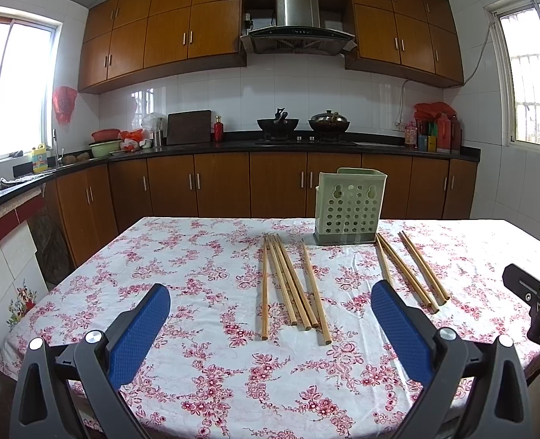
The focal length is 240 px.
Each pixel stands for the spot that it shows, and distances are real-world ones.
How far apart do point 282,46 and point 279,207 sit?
1.322 m

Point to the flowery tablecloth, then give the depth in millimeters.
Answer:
(209, 356), 216 millimeters

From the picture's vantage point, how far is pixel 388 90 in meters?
1.834

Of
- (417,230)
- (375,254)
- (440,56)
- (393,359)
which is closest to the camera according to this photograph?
(393,359)

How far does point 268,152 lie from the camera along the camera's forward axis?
152.5 cm

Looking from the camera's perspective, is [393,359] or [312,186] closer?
[393,359]

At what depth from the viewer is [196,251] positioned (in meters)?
0.443

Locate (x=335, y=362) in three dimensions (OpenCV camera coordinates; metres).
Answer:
(0.066, 0.145, 0.209)

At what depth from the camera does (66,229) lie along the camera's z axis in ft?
3.762

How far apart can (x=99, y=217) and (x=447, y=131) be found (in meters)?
2.906

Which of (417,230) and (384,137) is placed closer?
(417,230)

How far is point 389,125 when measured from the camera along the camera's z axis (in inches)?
76.68

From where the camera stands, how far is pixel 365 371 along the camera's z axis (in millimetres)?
192

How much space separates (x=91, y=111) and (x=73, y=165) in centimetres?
113.8

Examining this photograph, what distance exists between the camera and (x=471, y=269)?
0.333 metres

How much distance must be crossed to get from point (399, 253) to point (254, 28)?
219.9 cm

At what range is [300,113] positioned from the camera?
195.2cm

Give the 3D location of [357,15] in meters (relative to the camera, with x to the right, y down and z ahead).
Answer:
(0.692, -1.612, 1.308)
